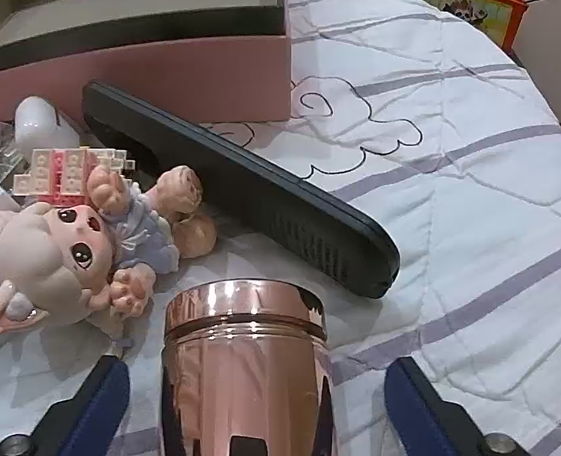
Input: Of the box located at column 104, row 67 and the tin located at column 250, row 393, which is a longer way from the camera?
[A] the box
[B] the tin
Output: [A] the box
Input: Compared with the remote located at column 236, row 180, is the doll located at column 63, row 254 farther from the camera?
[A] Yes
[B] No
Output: [B] No
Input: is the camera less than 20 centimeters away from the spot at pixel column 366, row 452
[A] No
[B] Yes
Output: [B] Yes
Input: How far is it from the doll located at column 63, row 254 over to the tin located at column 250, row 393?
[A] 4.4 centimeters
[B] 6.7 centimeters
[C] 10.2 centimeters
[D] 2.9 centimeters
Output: [B] 6.7 centimeters
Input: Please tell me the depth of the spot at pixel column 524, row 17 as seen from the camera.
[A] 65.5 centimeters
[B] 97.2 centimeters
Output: [B] 97.2 centimeters
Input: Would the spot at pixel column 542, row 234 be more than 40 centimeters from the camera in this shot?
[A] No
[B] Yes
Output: [A] No
